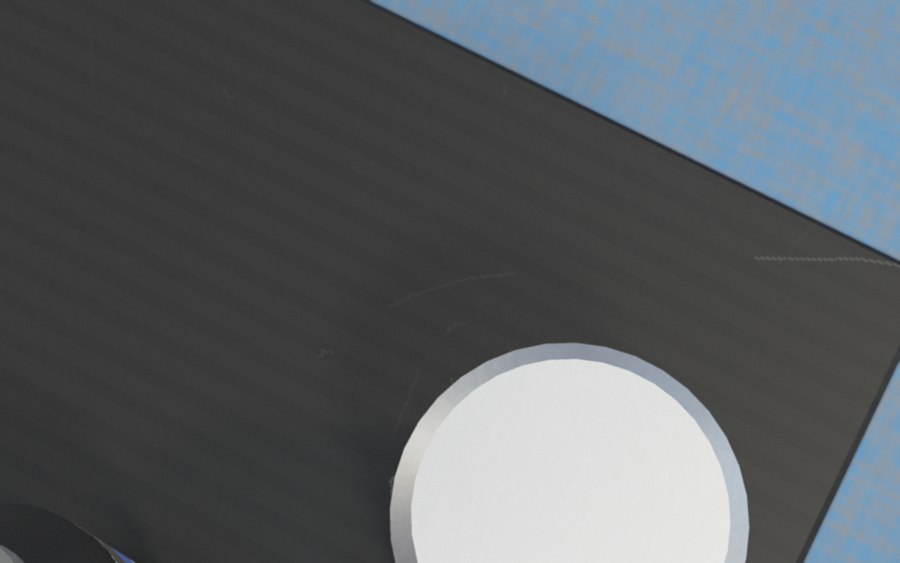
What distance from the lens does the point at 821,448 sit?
1.513 ft

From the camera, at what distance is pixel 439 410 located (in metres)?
0.342

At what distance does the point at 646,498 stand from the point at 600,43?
0.921m

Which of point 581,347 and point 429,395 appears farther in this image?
point 429,395

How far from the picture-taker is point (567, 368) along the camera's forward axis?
1.123 ft

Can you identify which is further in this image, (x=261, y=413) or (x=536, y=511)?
(x=261, y=413)

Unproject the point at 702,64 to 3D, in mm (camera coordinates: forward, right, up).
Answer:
(1229, 168, 145)

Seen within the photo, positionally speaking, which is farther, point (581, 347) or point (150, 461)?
point (150, 461)

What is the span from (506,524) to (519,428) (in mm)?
18

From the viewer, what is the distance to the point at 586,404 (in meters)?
0.340

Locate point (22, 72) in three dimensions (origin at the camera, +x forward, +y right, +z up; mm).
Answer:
(488, -113, 55)

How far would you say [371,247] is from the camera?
18.71 inches

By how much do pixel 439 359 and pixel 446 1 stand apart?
802 mm

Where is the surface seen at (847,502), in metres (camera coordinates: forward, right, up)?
(1.154, 0.249, -0.138)

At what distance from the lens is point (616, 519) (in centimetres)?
33.5

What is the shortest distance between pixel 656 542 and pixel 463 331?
14.4 centimetres

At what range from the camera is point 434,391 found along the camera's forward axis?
465 mm

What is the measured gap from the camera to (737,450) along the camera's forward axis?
1.513ft

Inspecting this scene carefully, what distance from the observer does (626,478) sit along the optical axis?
1.105 ft

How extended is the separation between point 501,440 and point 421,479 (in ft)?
0.054

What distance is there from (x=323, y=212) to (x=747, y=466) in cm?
12.6
